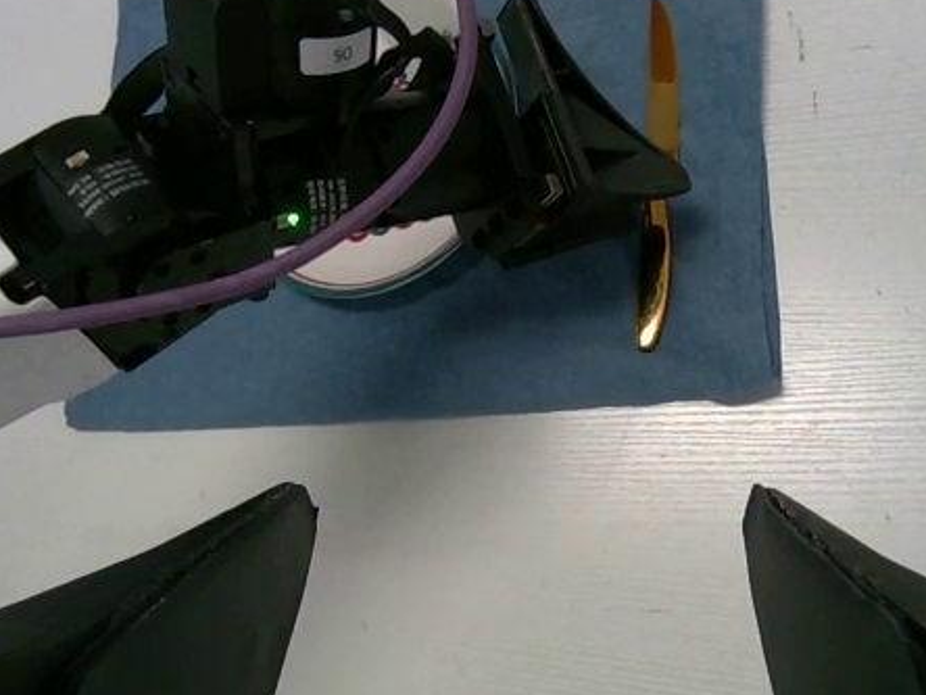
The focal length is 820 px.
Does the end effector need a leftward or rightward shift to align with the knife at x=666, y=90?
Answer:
Right
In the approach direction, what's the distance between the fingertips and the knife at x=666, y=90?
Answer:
0.358 metres
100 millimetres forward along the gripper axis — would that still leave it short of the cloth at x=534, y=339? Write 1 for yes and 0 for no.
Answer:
1
